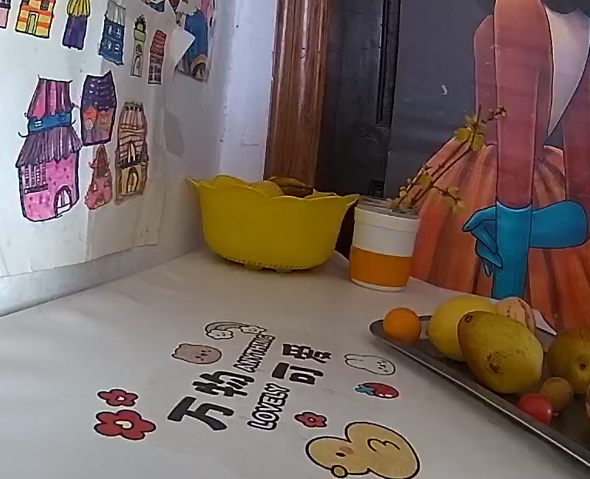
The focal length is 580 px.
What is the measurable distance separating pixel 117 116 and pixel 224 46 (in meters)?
0.363

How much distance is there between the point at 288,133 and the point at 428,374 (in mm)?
498

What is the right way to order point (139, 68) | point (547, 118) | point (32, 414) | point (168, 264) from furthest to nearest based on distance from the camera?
point (547, 118) > point (168, 264) > point (139, 68) > point (32, 414)

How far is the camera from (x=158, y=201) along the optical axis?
0.633 metres

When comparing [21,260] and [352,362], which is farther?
[352,362]

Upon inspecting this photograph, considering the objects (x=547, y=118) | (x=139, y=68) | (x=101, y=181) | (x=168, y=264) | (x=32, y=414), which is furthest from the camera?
(x=547, y=118)

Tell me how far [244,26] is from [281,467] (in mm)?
726

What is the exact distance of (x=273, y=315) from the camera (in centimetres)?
51.4

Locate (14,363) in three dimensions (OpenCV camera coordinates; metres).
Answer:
(-0.159, 0.067, 0.293)

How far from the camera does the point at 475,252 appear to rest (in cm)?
104.6

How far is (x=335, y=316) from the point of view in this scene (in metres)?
0.544

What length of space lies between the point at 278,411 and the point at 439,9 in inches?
36.01

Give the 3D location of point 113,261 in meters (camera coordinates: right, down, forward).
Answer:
(-0.177, 0.019, 0.545)

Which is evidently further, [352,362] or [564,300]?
[564,300]

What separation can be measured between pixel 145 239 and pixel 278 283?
0.156 m

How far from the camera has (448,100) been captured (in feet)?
3.339

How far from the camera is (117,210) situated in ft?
1.727

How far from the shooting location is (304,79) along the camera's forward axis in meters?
0.825

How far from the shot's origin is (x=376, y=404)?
349mm

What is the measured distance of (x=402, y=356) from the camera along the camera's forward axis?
1.503 ft

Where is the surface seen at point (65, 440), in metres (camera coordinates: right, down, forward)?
(-0.103, 0.090, 0.232)

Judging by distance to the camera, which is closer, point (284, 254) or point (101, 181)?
point (101, 181)

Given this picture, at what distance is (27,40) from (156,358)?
24.6 centimetres
